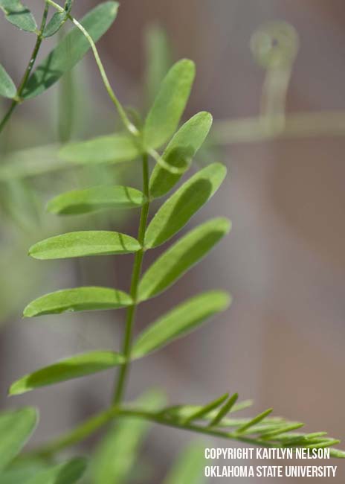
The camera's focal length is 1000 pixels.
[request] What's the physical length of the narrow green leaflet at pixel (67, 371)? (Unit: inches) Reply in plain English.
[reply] Along its longest axis, the narrow green leaflet at pixel (67, 371) measures 0.7 inches.
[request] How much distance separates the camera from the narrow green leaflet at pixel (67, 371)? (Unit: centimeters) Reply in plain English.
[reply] The depth of the narrow green leaflet at pixel (67, 371) is 16.3 centimeters.
